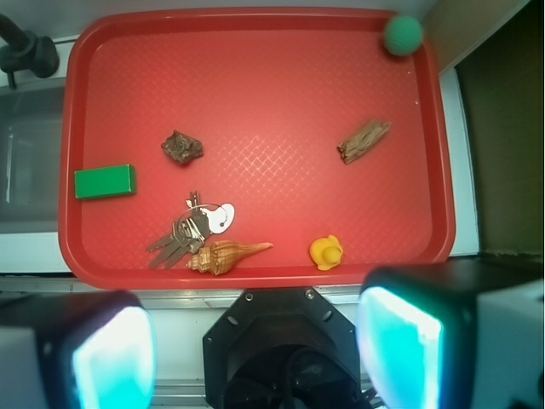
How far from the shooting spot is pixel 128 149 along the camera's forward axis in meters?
0.294

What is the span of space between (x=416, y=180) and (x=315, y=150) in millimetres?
116

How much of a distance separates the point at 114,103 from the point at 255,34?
0.175 metres

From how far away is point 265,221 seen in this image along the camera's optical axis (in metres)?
0.292

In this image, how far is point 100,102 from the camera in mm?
297

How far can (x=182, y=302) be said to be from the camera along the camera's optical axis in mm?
288

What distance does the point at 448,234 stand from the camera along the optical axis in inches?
11.17

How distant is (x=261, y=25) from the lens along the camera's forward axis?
1.007 ft

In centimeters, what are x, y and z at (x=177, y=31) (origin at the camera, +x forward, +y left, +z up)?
(30.5, 9.1, 19.8)

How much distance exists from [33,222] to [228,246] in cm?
22.4

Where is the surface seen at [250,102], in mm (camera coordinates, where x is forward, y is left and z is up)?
(302, 9, 114)

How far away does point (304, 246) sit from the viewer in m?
0.291

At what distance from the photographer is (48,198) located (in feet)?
0.988

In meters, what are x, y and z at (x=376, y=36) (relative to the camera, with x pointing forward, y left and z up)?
(0.315, -0.138, 0.202)

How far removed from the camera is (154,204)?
29.0 cm

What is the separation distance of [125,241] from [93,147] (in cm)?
10.7

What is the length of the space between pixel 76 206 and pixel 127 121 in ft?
0.343

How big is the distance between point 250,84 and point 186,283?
220 millimetres
